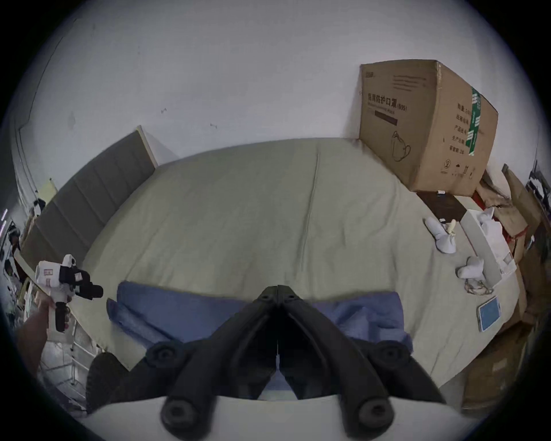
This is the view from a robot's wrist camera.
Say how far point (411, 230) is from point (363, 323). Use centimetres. 30.5
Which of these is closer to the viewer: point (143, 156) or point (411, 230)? point (411, 230)
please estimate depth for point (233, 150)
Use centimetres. 90.8
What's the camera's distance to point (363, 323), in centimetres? 20.7
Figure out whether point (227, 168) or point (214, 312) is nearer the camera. point (214, 312)
